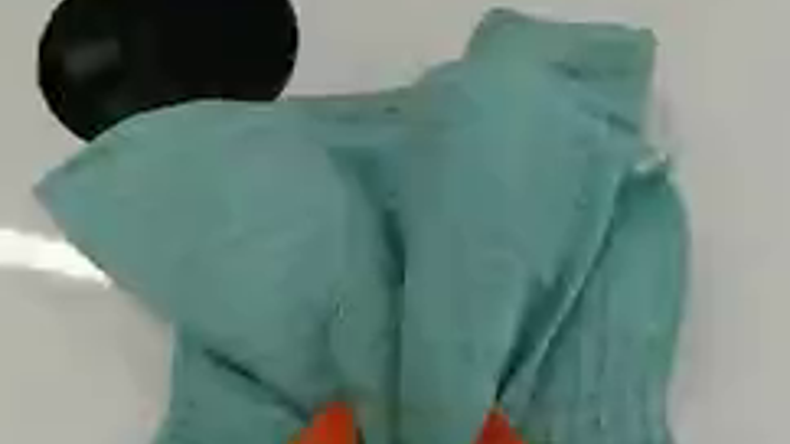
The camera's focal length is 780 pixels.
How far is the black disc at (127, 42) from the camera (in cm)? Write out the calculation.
Physical size ≈ 8.9 cm
Edges: (36, 62), (291, 7)
Size in the image = √((291 - 36)² + (62 - 7)²) = 261 px
Depth = focal length · physical size / size in the image = 780 · 8.9 / 261 = 26.6 cm
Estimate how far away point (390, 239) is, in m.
0.204
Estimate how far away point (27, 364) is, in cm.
22.3
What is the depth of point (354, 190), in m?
0.210
